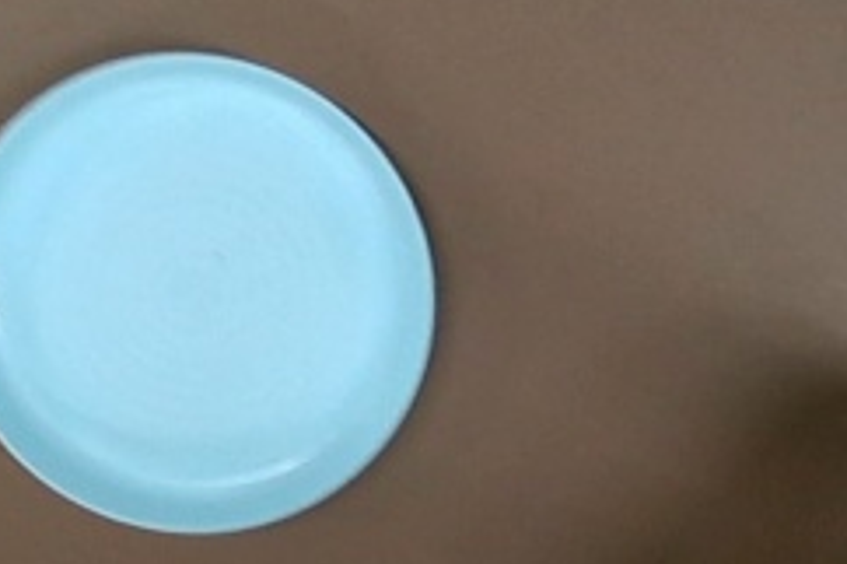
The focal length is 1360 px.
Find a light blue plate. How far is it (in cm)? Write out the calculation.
Position in the image: (183, 278)
Opposite edges: (14, 118), (363, 467)
Apparent span = √((363 - 14)² + (467 - 118)²) = 494 px
Actual span ≈ 18.9 cm
Distance from the camera = focal length · actual span / apparent span = 1360 · 18.9 / 494 = 52.0 cm
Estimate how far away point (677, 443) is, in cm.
55.3
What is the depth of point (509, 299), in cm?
54.0
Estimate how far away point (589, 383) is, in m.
0.548
